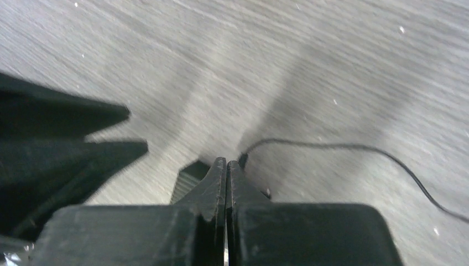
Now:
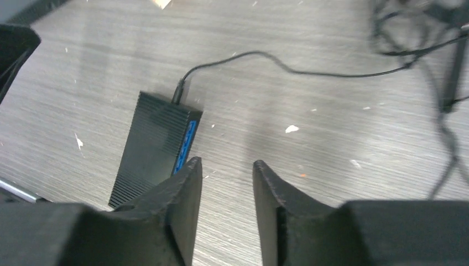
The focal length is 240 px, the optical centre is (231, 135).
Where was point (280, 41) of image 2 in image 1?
[423, 109]
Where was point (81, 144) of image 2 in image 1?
hidden
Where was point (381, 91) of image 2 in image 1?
out of view
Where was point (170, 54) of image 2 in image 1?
[230, 65]
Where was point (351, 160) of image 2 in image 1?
out of view
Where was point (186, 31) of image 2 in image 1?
[266, 37]
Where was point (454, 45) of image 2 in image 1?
out of view
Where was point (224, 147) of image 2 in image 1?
hidden
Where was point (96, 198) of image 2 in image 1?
hidden
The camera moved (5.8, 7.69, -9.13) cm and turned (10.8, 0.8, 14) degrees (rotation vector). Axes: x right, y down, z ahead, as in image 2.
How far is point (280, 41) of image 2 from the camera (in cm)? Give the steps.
Match in image 1: (423, 109)
Lens distortion: small
Without the rotation = (423, 109) rotated by (-10.8, -0.8, -14) degrees = (408, 110)
Parallax in x = 408 - 280 = 128 px
Pixels from centre = 408 - 231 = 177 px
Depth = (focal length · move right - pixels from centre · move ahead) / parallax = (240 · 5.8 - 177 · (-9.13)) / 128 = (1392 - (-1616.01)) / 128 = 3008.01 / 128 = 23.5 cm
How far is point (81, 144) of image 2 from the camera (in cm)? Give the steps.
Match in image 1: hidden, so can't triangulate
Estimated depth ≈ 32.0 cm
